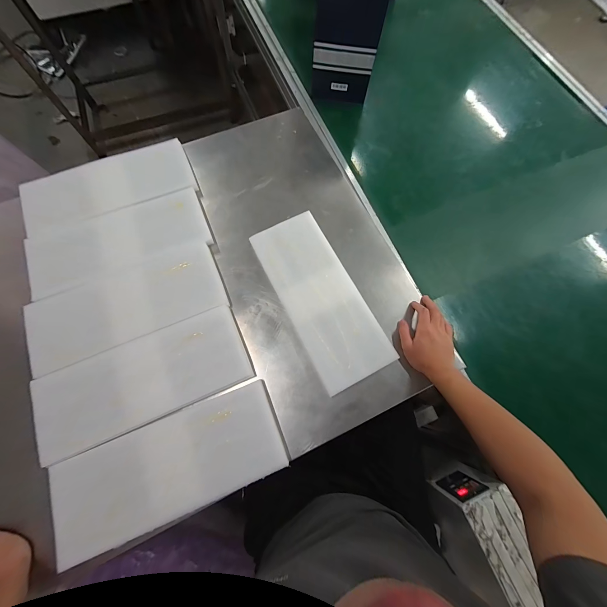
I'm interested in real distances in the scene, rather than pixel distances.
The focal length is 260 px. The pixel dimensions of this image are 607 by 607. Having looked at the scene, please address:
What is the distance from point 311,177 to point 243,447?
0.65 meters

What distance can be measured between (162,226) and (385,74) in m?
0.89

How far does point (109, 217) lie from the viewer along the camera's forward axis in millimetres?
587

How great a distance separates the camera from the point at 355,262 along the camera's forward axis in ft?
1.95

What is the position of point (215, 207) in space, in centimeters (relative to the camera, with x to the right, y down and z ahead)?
(-21.5, -23.5, 62.9)

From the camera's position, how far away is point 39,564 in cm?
41.4

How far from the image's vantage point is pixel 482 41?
0.88 meters

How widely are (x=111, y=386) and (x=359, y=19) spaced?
0.97 meters

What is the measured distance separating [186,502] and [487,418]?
1.651ft

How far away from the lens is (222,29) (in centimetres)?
144.5

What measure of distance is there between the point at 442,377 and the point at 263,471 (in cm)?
35.5

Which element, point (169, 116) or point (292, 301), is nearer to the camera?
point (292, 301)

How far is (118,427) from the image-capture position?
0.47 meters

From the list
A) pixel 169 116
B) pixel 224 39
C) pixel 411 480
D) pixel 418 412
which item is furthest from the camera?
pixel 169 116

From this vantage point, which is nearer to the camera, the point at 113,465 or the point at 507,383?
the point at 113,465

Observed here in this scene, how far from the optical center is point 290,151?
0.70m

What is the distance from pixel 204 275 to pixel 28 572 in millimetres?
560

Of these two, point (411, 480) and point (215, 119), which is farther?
point (215, 119)

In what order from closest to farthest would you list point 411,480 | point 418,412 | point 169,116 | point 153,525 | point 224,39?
point 153,525
point 411,480
point 418,412
point 224,39
point 169,116

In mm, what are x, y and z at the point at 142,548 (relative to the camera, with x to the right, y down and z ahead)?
(-359, 548, 573)

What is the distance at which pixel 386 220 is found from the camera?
655mm

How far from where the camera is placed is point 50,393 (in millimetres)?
466

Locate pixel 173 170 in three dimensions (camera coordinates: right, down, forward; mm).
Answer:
(-324, -331, 638)
